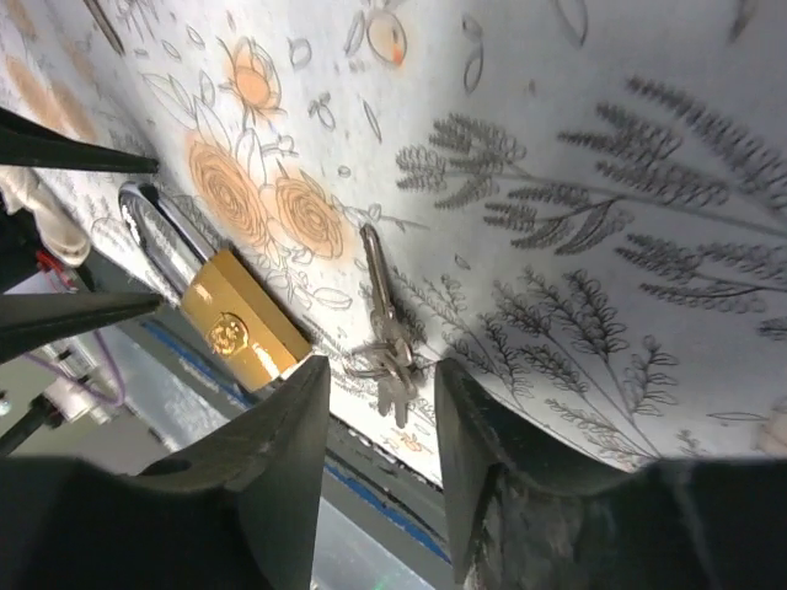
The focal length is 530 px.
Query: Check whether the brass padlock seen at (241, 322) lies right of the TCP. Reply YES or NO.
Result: NO
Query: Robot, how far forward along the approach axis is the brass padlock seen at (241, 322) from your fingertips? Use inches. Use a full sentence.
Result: In the pointing direction, the distance still to close between the jaws and the brass padlock seen at (241, 322) is 1.9 in.
